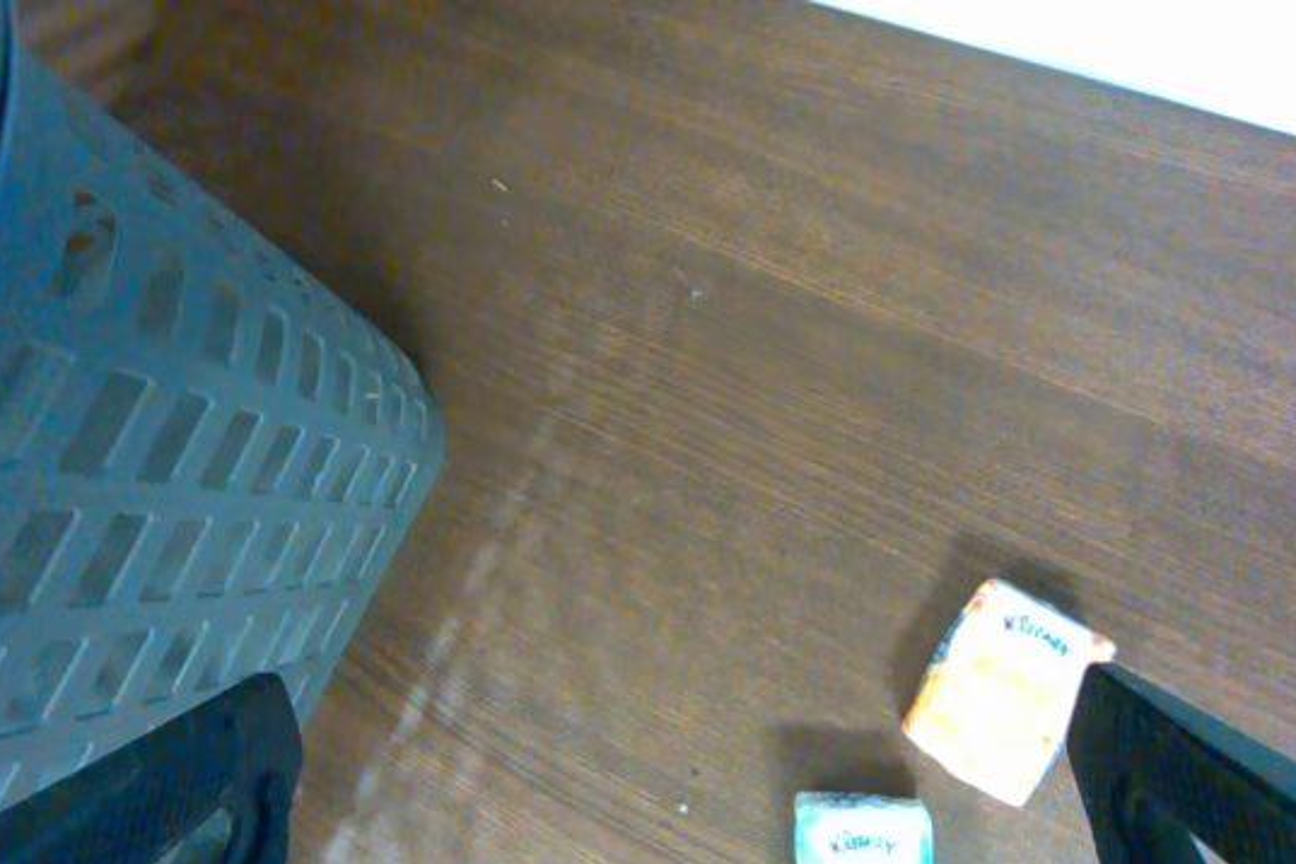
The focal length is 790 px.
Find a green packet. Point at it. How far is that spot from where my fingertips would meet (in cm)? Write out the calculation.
Where the fingertips would meet: at (680, 713), depth ≈ 9.5 cm
Green packet: at (867, 831), depth ≈ 31.3 cm
Forward = object depth − fingertip depth = 31.3 − 9.5 = 21.8 cm
Right of the fingertips ≈ 7.3 cm
Down from the fingertips ≈ 12.5 cm
Distance = √(forward² + right² + down²) = √(21.8² + 7.3² + 12.5²) = 26.2 cm
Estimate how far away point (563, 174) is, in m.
0.423
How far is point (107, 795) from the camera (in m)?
0.065
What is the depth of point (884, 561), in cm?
35.6
